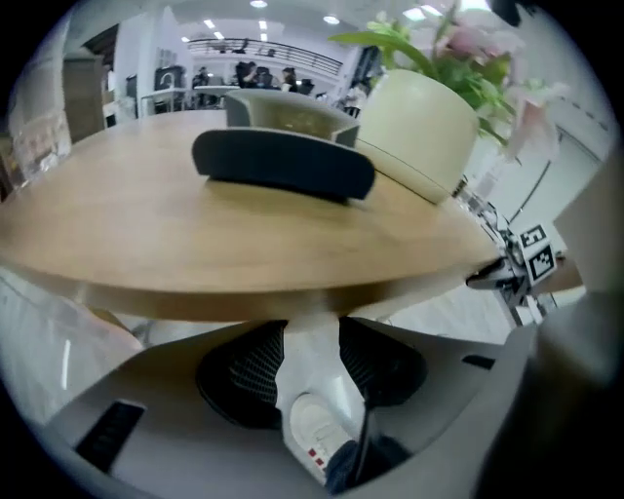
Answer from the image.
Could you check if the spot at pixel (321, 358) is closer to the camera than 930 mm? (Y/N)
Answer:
Y
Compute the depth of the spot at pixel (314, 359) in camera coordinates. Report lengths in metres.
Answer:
That's 0.375 m.
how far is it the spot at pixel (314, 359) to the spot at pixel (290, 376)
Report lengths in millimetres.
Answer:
I'd say 87 mm.
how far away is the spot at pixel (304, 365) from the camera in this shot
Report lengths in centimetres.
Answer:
It's 35.5 cm away.
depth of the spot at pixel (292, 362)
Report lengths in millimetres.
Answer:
355 mm or so.
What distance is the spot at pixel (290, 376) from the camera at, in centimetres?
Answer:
Somewhere near 32.6 cm.
